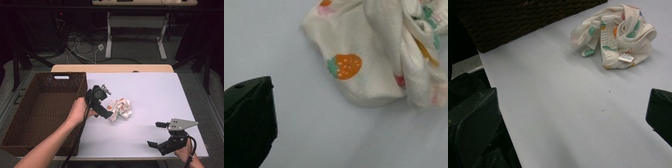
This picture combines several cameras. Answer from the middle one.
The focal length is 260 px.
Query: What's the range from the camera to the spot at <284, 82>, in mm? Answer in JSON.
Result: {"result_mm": 223}
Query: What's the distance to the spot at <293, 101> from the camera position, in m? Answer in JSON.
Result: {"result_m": 0.218}
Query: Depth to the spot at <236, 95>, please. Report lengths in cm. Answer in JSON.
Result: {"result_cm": 8.1}
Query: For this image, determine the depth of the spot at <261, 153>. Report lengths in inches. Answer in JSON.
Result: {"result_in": 3.4}
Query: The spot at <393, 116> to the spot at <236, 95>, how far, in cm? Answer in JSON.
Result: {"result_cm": 14.3}
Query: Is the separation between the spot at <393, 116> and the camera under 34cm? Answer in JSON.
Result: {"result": true}
